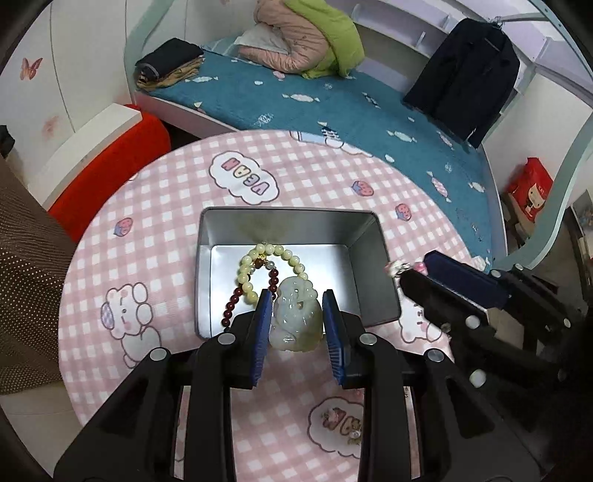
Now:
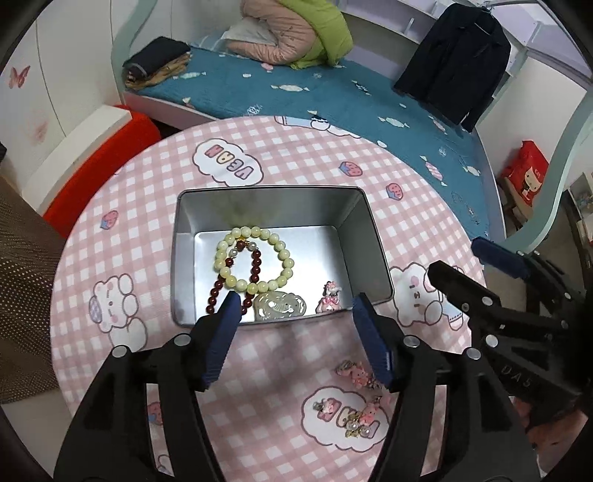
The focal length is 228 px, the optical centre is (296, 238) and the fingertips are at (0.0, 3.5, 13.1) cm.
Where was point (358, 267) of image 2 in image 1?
[367, 286]
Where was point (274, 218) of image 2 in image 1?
[290, 235]
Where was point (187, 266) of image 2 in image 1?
[205, 278]
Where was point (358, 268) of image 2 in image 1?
[367, 287]
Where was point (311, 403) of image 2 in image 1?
[317, 413]
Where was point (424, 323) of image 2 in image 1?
[425, 340]
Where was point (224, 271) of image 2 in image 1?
[247, 286]
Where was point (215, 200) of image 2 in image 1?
[237, 217]
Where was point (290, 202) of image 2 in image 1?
[306, 221]
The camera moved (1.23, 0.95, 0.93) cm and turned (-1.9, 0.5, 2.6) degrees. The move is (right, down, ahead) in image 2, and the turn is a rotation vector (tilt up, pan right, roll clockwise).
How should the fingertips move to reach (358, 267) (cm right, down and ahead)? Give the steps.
Match in image 1: (367, 286)
Lens distortion: small
Without the rotation = (367, 286) rotated by (1.9, -0.5, -2.6) degrees = (366, 275)
Disparity in x = 366 − 358 = 8 px, too small to triangulate
Estimated depth ≈ 19.2 cm
Right of the camera = (x − centre x) × depth ÷ focal length = (358 − 296) × 19.2 ÷ 228 = 5.2 cm
Down from the camera = (y − centre y) × depth ÷ focal length = (267 − 238) × 19.2 ÷ 228 = 2.4 cm
From the fingertips = (right, down, depth) − fingertips = (5.2, 2.4, 19.2) − (0.0, 3.5, 13.1) = (5.2, -1.1, 6.1) cm
Between the fingers? no
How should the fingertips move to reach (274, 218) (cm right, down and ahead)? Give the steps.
Match in image 1: (290, 235)
Lens distortion: small
Without the rotation = (290, 235) rotated by (1.9, -0.5, -2.6) degrees = (288, 228)
Disparity in x = 288 − 274 = 14 px
Pixels from centre = 288 − 296 = -8 px
Depth = (focal length × move right − pixels from centre × move ahead) ÷ disparity = (228 × 1.23 − (-8) × 0.93) ÷ 14 = (280.44 − (-7.44)) ÷ 14 = 287.88 ÷ 14 = 20.6 cm
Right of the camera = (x − centre x) × depth ÷ focal length = (274 − 296) × 20.6 ÷ 228 = -2.0 cm
Down from the camera = (y − centre y) × depth ÷ focal length = (218 − 238) × 20.6 ÷ 228 = -1.8 cm
From the fingertips = (right, down, depth) − fingertips = (-2.0, -1.8, 20.6) − (0.0, 3.5, 13.1) = (-2.0, -5.3, 7.5) cm
Between the fingers? no
